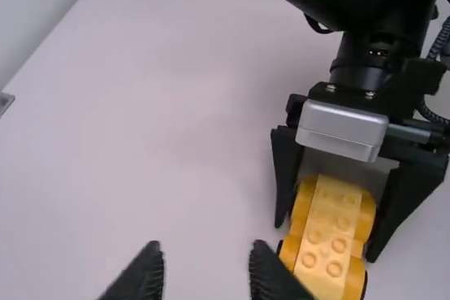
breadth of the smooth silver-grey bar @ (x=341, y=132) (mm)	27
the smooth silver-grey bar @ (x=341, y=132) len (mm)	44
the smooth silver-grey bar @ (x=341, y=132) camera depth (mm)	173
